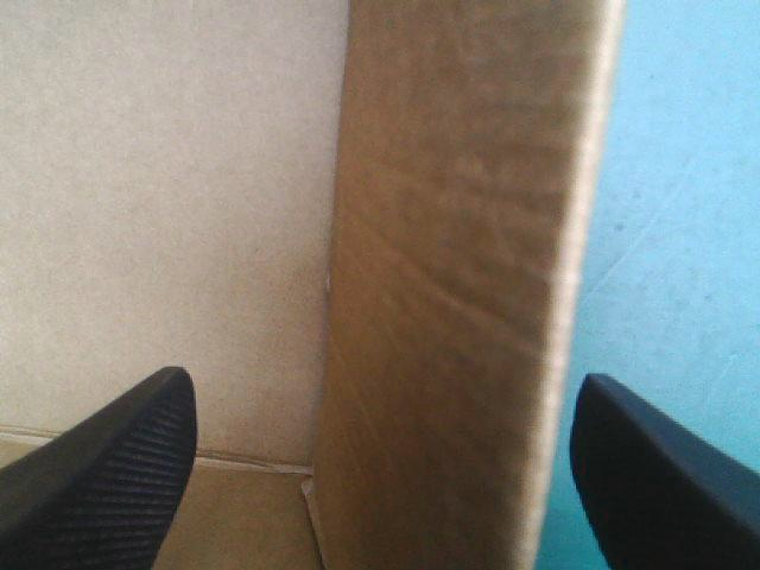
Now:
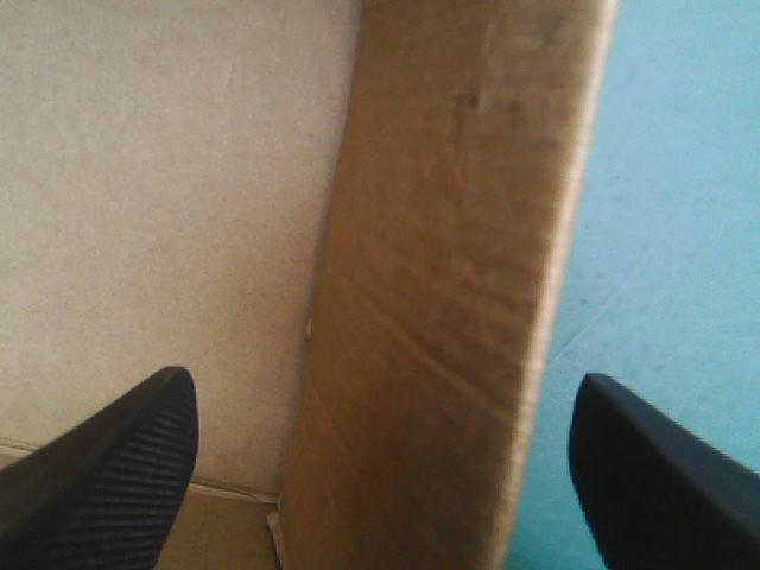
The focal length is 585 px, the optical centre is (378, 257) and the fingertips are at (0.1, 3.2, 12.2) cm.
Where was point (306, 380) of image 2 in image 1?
[329, 336]
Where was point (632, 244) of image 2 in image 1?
[673, 153]
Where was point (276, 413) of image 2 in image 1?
[294, 377]
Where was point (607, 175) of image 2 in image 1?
[639, 72]
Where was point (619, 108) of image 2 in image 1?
out of view
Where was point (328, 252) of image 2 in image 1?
[337, 193]
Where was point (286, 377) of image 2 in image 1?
[303, 336]
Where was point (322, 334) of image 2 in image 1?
[338, 284]
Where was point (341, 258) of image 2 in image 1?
[349, 195]
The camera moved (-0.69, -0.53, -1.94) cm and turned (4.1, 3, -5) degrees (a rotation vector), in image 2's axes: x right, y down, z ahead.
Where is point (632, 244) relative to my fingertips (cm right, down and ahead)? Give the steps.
Same point in image 1: (673, 153)
Lens distortion: small
Corrected for the turn = (673, 153) rotated by (-4.1, -3, 5) degrees = (639, 222)
Shift in y = 222 - 244 = -22 px
Pixels from centre = 222 - 257 = -35 px
Depth = (focal length * move down - pixels from centre * move ahead) / shift = (585 * (-0.53) - (-35) * (-1.94)) / (-22) = (-310.05 - 67.9) / (-22) = -377.95 / (-22) = 17.2 cm
Right of the camera = (x - centre x) * depth / focal length = (632 - 378) * 17.2 / 585 = 7.5 cm
Down from the camera = (y - centre y) * depth / focal length = (244 - 257) * 17.2 / 585 = -0.4 cm
From the fingertips = (right, down, depth) - fingertips = (7.5, -0.4, 17.2) - (0.1, 3.2, 12.2) = (7.4, -3.6, 5.0) cm
Between the fingers? no
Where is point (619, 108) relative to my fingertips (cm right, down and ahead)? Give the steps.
Same point in image 1: out of view, so can't triangulate
Depth ≈ 17.5 cm
Right of the camera = (x - centre x) * depth / focal length = (619 - 378) * 17.5 / 585 = 7.2 cm
Down from the camera = (y - centre y) * depth / focal length = (108 - 257) * 17.5 / 585 = -4.5 cm
From the fingertips = (right, down, depth) - fingertips = (7.2, -4.5, 17.5) - (0.1, 3.2, 12.2) = (7.1, -7.7, 5.3) cm
Between the fingers? no
